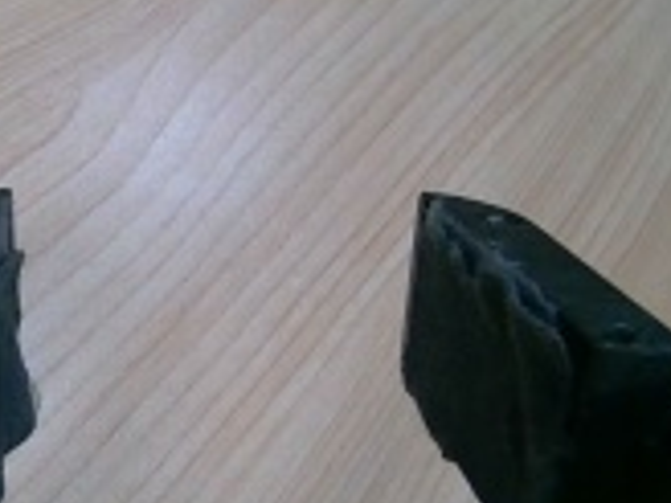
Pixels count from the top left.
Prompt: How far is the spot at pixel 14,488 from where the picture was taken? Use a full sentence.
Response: The spot at pixel 14,488 lies at roughly 15.0 centimetres from the camera.

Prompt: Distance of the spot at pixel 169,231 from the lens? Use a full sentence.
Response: Looking through the camera, the spot at pixel 169,231 is about 19.0 centimetres away.

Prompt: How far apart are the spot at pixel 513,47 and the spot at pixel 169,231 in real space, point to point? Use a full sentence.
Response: The vector from the spot at pixel 513,47 to the spot at pixel 169,231 has a length of 12.6 centimetres.

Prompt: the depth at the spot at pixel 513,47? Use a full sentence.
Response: In this image, the depth of the spot at pixel 513,47 is roughly 26.7 centimetres.

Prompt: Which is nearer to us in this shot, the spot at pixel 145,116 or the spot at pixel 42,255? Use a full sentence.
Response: Comparing the spot at pixel 145,116 and the spot at pixel 42,255, the smaller distance from the camera belongs to the spot at pixel 42,255.

